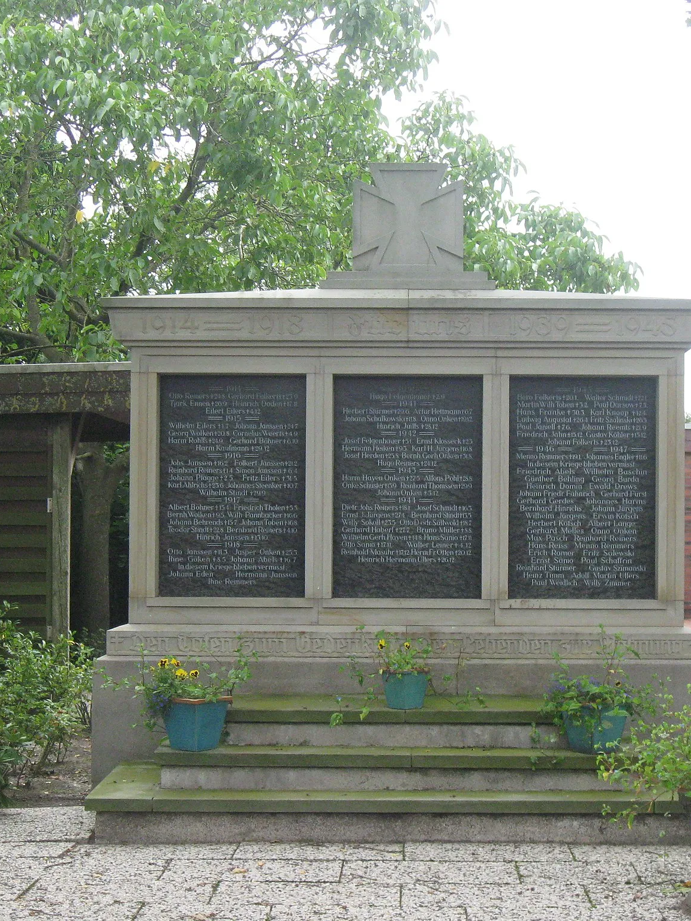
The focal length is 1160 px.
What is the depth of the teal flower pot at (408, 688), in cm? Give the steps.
Opposite edges: (383, 682), (428, 682)
Physical size ≈ 26.3 cm
Size in the image = 428 − 383 = 45 px
Depth = focal length × physical size ÷ size in the image = 1160 × 26.3 ÷ 45 = 678.0 cm
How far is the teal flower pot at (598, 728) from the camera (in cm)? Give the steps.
Opposite edges: (561, 718), (627, 718)
Physical size ≈ 37.2 cm
Size in the image = 627 − 561 = 66 px
Depth = focal length × physical size ÷ size in the image = 1160 × 37.2 ÷ 66 = 653.8 cm
